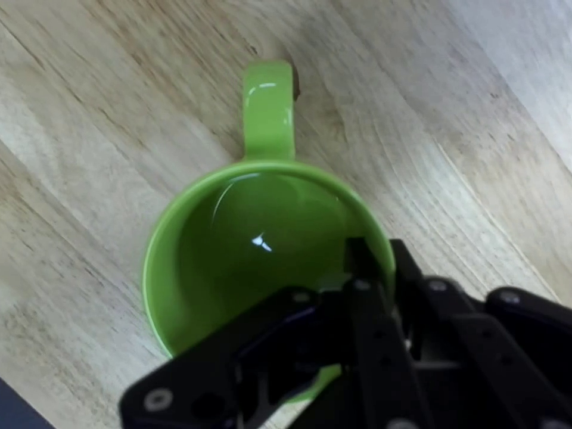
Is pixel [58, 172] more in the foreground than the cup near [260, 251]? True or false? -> False.
